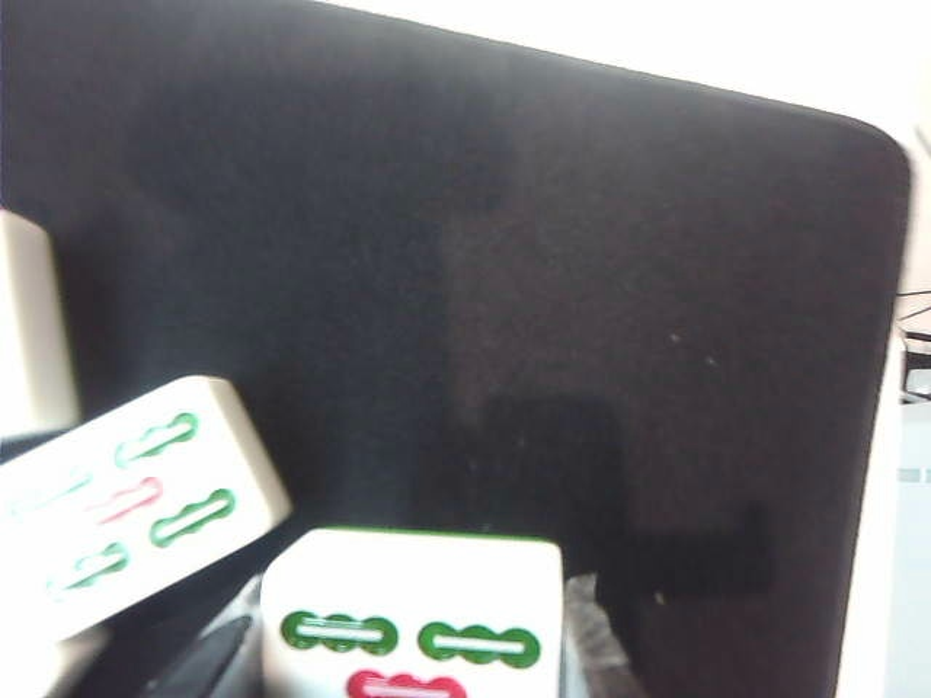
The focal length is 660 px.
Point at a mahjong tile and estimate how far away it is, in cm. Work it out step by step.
Position in the image: (415, 618)
Opposite edges: (261, 613), (562, 613)
Size in the image = 562 - 261 = 301 px
Actual size: about 4.1 cm
Distance from the camera = focal length * actual size / size in the image = 660 * 4.1 / 301 = 9.0 cm
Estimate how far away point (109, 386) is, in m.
0.147
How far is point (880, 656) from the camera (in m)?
0.154
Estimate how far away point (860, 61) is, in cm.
16.9
